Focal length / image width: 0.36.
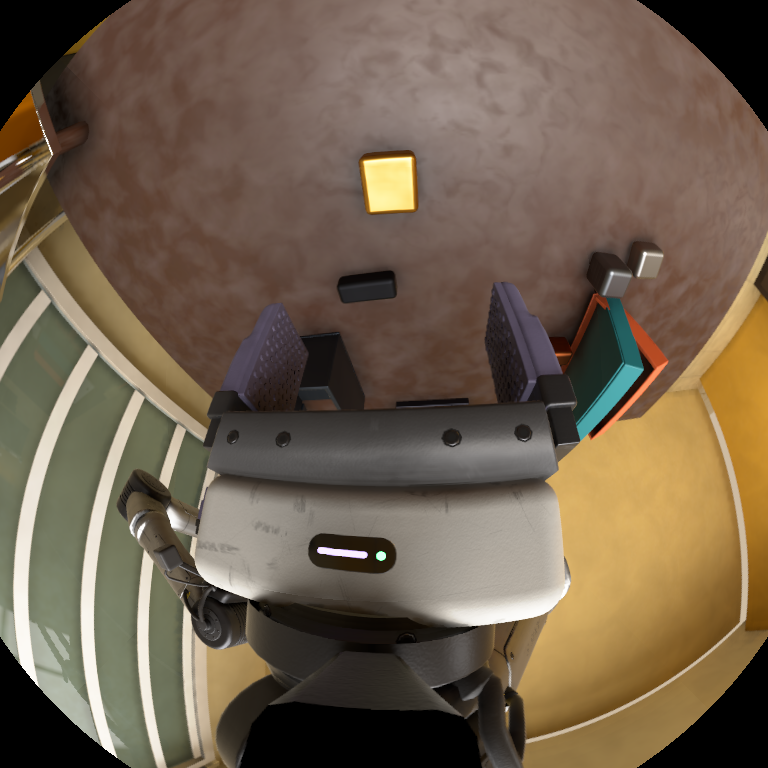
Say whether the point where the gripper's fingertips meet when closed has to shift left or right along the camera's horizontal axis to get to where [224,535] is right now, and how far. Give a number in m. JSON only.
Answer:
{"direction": "left", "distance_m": 0.042}

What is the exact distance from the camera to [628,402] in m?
0.269

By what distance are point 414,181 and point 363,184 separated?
1.76 inches

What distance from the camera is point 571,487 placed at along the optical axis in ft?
5.189

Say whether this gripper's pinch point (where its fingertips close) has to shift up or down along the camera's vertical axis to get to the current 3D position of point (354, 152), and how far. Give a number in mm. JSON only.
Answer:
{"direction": "up", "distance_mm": 188}

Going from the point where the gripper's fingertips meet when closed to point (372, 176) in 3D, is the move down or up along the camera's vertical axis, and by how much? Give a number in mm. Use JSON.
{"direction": "up", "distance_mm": 149}

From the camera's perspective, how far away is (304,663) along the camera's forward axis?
0.101 feet

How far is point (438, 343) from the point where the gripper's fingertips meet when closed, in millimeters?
298

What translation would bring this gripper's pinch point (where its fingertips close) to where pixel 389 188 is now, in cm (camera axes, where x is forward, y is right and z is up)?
(7.4, 0.3, 14.1)

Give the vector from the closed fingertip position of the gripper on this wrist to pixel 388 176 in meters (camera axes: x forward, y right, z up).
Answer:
(0.064, 0.002, 0.148)

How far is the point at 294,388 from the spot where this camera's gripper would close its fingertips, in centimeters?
5.6

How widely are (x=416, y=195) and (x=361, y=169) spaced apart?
5.4 cm

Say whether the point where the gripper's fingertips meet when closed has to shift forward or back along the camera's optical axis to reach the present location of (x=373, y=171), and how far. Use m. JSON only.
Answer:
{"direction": "forward", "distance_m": 0.060}

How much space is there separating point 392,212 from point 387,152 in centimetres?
5.9

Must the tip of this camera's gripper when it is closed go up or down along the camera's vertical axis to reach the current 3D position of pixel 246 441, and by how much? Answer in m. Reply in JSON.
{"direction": "down", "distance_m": 0.046}

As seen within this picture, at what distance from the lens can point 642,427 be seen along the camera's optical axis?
165.6 cm

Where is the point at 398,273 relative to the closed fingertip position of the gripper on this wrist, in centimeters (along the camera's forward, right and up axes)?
(18.8, 1.5, 10.3)

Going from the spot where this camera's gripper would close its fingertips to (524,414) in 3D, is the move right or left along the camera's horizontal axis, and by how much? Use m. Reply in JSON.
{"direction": "right", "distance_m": 0.033}

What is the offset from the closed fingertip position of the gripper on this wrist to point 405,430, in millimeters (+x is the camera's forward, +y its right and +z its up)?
(-62, 3, -41)

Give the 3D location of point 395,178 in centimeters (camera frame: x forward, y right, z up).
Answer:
(19.3, 1.0, 17.7)
